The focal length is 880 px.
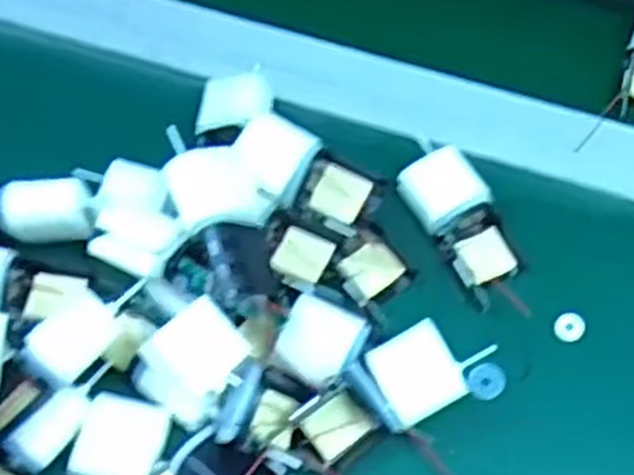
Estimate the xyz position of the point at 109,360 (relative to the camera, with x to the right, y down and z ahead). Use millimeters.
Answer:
(-96, 57, 414)

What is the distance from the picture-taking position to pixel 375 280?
1.472 ft

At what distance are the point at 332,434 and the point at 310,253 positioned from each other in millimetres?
90

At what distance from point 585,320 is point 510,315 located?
0.039m

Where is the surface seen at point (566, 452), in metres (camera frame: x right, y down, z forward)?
(0.118, 0.102, 0.414)

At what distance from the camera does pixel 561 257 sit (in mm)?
463

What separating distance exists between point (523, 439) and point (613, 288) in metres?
0.101

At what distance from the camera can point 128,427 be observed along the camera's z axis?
1.312 ft

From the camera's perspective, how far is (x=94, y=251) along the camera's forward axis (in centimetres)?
40.8

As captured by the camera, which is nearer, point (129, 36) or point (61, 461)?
point (61, 461)

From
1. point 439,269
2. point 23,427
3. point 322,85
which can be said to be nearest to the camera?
point 23,427

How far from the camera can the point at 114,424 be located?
39.8cm

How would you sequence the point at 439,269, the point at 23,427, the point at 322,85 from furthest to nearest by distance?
1. the point at 322,85
2. the point at 439,269
3. the point at 23,427

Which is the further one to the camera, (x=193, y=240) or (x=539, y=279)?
(x=539, y=279)

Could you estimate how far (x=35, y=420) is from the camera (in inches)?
15.50

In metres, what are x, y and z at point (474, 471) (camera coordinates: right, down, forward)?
(0.073, 0.109, 0.406)

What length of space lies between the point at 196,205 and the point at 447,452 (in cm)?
16.3

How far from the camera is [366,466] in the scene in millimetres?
402

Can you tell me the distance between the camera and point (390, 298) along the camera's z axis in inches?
17.62

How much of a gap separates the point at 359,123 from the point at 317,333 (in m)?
0.132

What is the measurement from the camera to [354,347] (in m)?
0.405

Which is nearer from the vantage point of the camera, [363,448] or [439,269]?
[363,448]

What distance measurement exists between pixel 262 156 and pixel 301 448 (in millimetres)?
142
